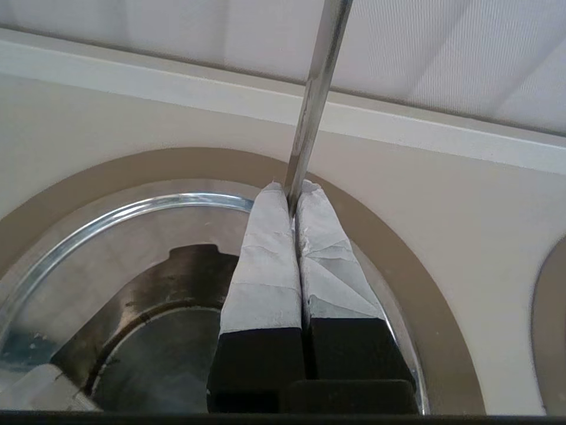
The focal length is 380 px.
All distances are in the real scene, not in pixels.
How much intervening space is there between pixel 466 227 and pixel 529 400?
0.402 ft

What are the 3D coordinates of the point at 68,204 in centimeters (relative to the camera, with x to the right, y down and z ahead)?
(-13.8, -0.5, 23.6)

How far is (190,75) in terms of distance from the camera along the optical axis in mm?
295

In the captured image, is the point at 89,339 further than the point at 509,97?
No

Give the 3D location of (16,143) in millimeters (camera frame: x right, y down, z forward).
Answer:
(-185, -48, 252)

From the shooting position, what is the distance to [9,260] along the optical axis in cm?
20.8

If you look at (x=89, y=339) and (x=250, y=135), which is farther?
(x=250, y=135)

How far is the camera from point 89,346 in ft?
0.657

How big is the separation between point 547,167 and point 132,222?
14.01 inches

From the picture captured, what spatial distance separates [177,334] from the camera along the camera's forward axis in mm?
217

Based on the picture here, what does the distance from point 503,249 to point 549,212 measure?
6.8 cm

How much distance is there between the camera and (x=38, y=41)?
27.6 cm

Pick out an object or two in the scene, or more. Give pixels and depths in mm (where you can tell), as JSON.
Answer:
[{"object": "stainless lid", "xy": [36, 386], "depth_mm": 179}, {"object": "straight utensil handle", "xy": [316, 89]}, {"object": "wide collar ring", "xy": [392, 239]}]

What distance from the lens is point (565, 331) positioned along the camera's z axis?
0.904ft

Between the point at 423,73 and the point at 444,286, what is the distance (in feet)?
0.549

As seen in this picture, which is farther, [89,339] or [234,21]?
[234,21]

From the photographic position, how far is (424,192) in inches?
12.55

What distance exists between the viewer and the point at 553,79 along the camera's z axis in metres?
0.319
